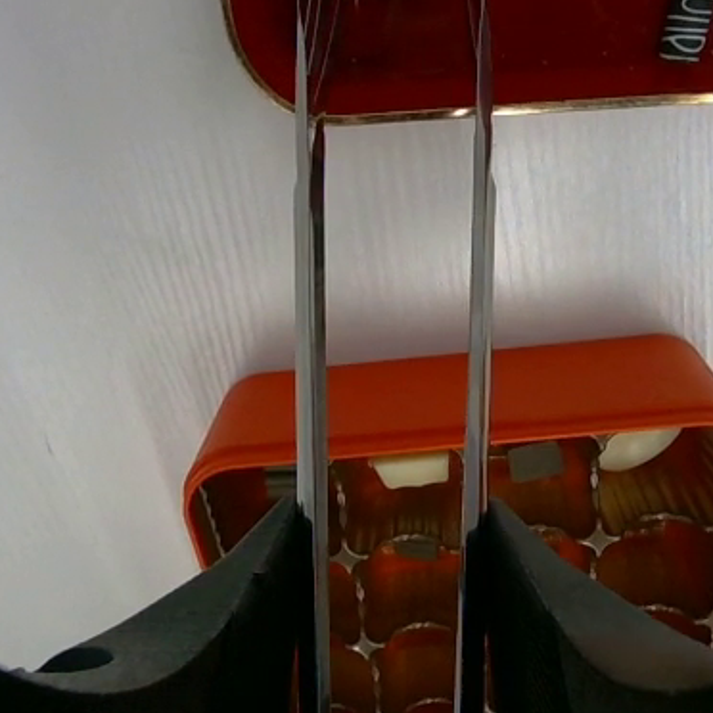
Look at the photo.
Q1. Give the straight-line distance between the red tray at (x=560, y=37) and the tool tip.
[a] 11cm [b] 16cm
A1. b

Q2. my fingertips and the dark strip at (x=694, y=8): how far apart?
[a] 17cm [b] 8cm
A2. a

